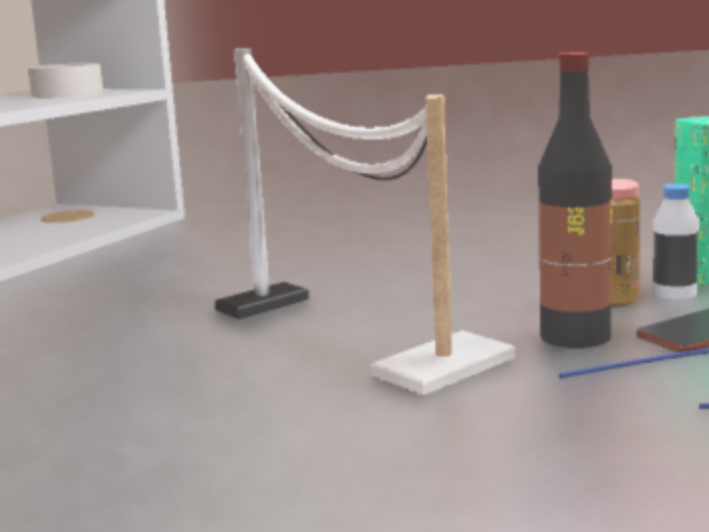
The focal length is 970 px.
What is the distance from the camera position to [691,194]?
45.92 inches

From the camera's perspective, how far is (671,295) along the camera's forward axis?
1133mm

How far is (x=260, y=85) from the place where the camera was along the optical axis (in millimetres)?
1108

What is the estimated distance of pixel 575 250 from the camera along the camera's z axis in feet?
3.178

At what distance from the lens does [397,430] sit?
0.837 metres

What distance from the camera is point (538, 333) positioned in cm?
104.8

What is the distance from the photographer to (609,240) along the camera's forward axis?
981 millimetres

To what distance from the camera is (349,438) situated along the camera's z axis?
82.8 centimetres

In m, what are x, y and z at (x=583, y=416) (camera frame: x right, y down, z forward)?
(0.200, 0.131, 0.836)

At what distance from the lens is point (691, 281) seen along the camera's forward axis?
3.705ft
